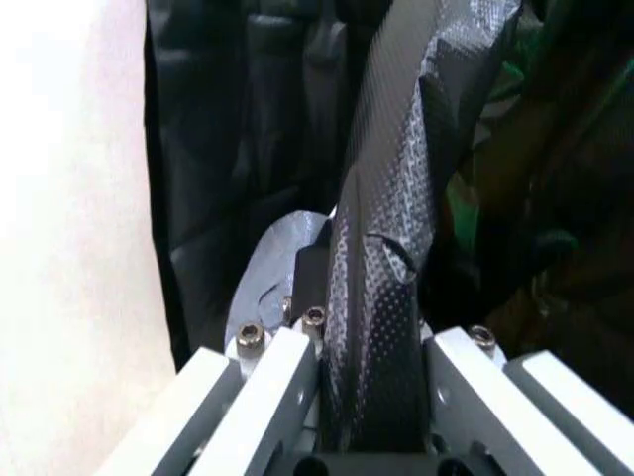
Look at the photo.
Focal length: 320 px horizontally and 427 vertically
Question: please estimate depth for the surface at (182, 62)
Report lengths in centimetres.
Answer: approximately 19.8 cm

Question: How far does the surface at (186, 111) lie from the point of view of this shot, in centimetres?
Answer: approximately 20.7 cm

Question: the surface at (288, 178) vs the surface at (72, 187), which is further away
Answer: the surface at (288, 178)

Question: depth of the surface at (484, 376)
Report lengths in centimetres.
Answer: approximately 7.1 cm

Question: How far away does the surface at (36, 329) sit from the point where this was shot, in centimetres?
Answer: approximately 26.0 cm

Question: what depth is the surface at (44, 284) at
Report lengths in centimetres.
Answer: approximately 25.4 cm

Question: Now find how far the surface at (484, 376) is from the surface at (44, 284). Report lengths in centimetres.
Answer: approximately 31.5 cm

